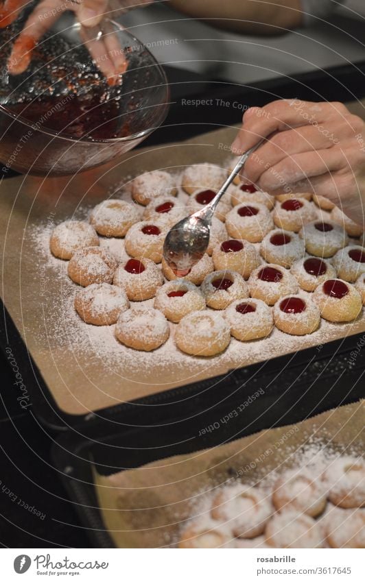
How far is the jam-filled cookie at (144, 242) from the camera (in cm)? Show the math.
Edge pixels: (124, 240), (164, 240)
Real size: about 2.9 cm
Apparent size = 164 - 124 = 40 px
Focal length: about 1210 px
Depth = focal length * real size / apparent size = 1210 * 2.9 / 40 = 87.7 cm
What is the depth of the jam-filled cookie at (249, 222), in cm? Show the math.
Edge pixels: (225, 222), (273, 223)
Real size: about 3.6 cm
Apparent size = sqrt((273 - 225)^2 + (223 - 222)^2) = 48 px
Depth = focal length * real size / apparent size = 1210 * 3.6 / 48 = 90.8 cm
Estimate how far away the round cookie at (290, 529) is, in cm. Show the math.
Edge pixels: (264, 533), (323, 533)
Real size: about 3.6 cm
Apparent size = 323 - 264 = 59 px
Depth = focal length * real size / apparent size = 1210 * 3.6 / 59 = 73.8 cm
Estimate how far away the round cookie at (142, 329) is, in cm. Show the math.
Edge pixels: (114, 329), (170, 329)
Real size: about 3.7 cm
Apparent size = 170 - 114 = 56 px
Depth = focal length * real size / apparent size = 1210 * 3.7 / 56 = 79.9 cm
